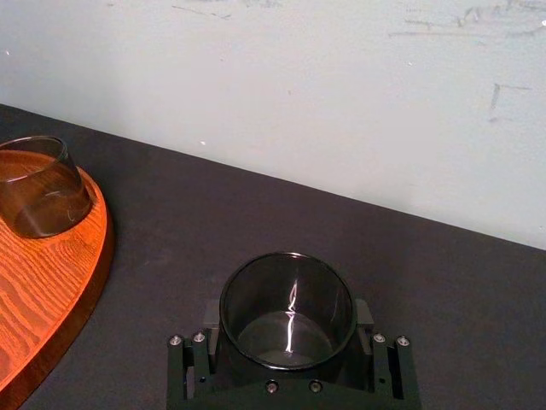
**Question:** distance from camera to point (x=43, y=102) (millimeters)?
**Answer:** 463

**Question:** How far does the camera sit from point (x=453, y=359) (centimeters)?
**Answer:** 20.9

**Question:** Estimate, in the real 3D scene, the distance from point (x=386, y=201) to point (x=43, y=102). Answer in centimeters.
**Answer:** 47.4

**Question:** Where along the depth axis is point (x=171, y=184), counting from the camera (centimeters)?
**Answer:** 35.4

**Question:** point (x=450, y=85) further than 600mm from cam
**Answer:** no

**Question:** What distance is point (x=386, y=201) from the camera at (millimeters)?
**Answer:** 324

